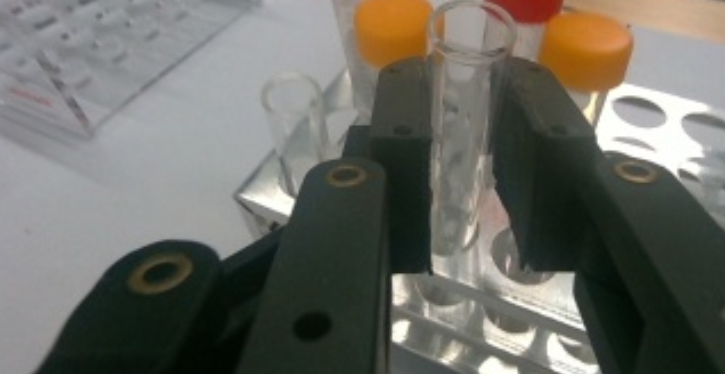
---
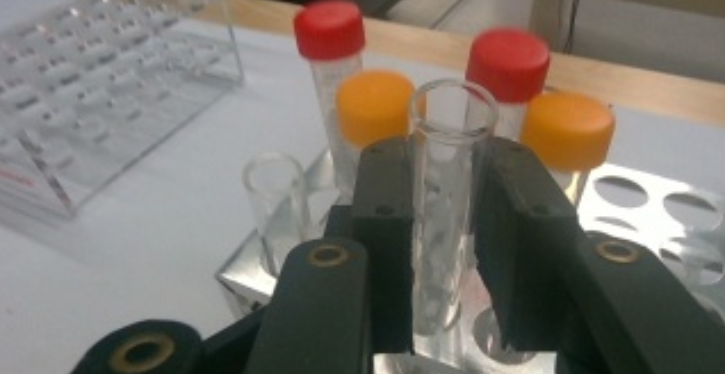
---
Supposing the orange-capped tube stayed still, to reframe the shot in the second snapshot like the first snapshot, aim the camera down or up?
Down.
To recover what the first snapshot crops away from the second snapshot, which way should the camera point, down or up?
Up.
